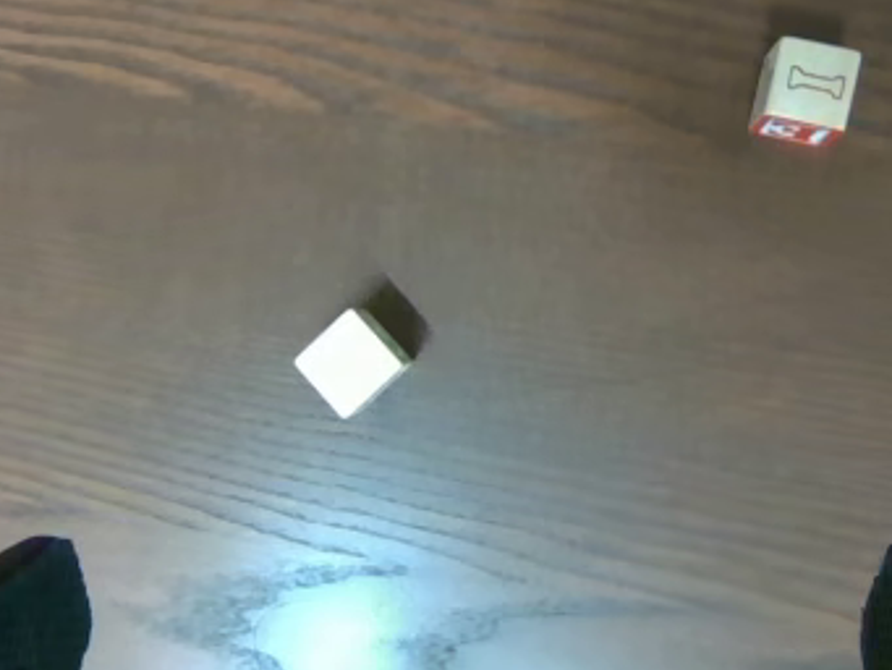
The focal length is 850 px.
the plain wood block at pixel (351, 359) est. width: 0.03 m.
